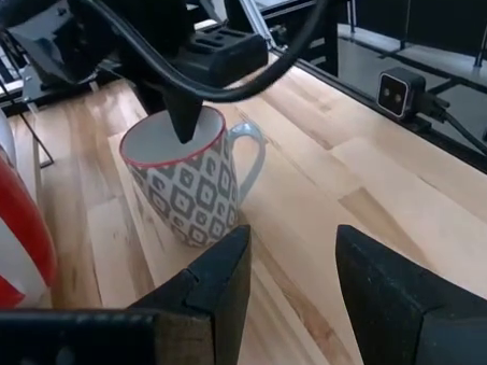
How much lateral travel brings the tool tip in line with the mug @ 184,172?
a. 7.0 cm to the right
b. 7.0 cm to the left
b
Still short of the mug @ 184,172 after the jaws advance 9 cm straight ahead?
a. Yes
b. No
a
